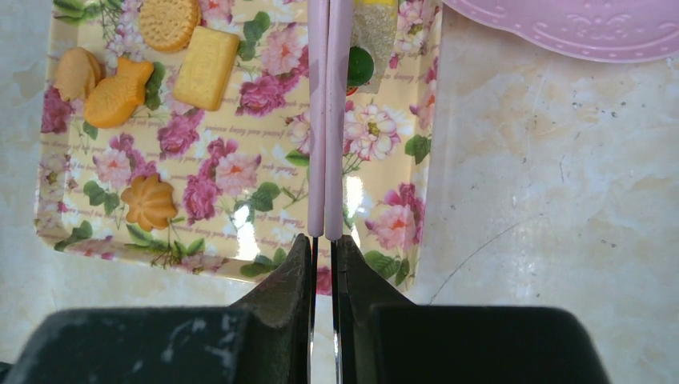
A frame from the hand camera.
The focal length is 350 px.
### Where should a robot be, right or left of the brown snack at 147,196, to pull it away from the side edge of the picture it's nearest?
Right.

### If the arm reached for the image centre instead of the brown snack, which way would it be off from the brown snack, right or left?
Right.

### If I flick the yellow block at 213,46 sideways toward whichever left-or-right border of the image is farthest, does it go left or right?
Right.

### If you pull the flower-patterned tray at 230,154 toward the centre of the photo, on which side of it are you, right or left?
Right.

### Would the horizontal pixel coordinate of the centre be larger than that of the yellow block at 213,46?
Yes.

